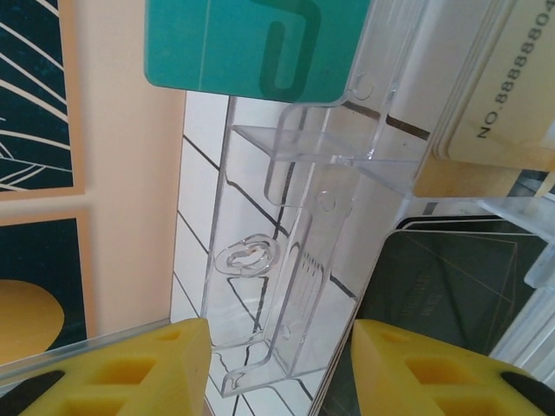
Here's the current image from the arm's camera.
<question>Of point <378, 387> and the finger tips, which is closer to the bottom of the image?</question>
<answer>Point <378, 387>.</answer>
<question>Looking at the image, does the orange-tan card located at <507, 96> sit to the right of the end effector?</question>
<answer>Yes.</answer>
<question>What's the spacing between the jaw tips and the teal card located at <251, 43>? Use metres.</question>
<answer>Approx. 0.075 metres.</answer>
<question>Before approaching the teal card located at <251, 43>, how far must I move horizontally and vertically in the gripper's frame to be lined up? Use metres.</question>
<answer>Left 0.007 metres / up 0.072 metres.</answer>
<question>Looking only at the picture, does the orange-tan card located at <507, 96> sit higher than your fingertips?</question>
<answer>Yes.</answer>
